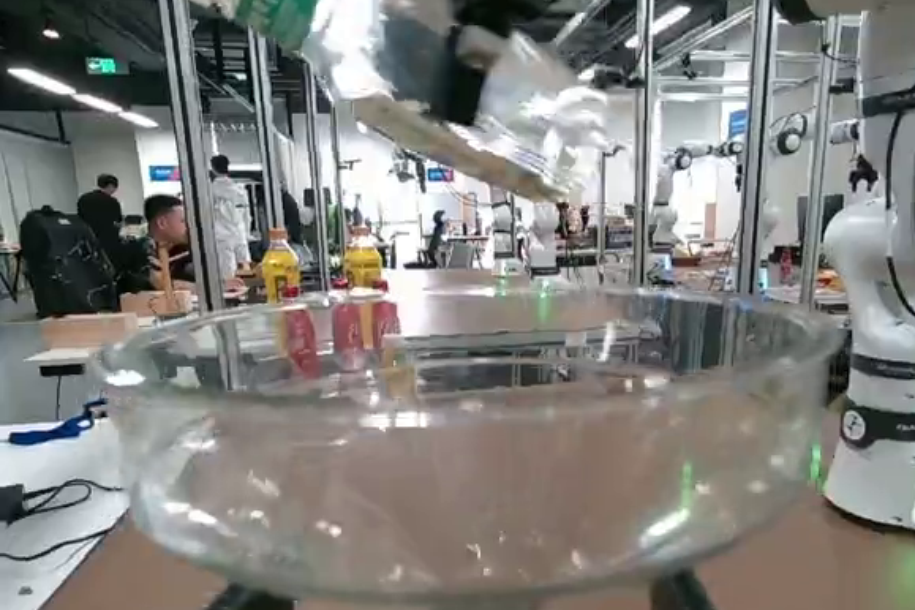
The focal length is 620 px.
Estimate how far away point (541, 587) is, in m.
0.09
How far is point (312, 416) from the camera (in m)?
0.09
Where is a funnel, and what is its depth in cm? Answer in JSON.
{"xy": [493, 457], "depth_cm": 8.5}
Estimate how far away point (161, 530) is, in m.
0.09
